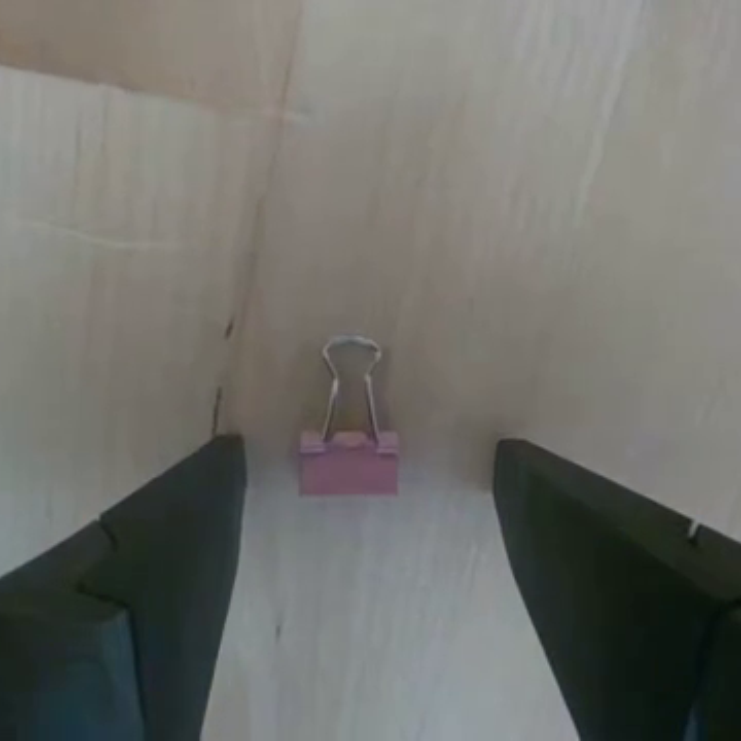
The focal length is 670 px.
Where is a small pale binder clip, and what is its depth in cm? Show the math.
Location: (348, 460)
Endpoints: (348, 336), (348, 495)
Size in the image = 495 - 336 = 159 px
Actual size: about 2.6 cm
Depth = focal length * actual size / size in the image = 670 * 2.6 / 159 = 11.0 cm
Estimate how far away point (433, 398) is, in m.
0.103
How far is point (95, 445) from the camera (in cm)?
10.5
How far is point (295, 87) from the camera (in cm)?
8.9
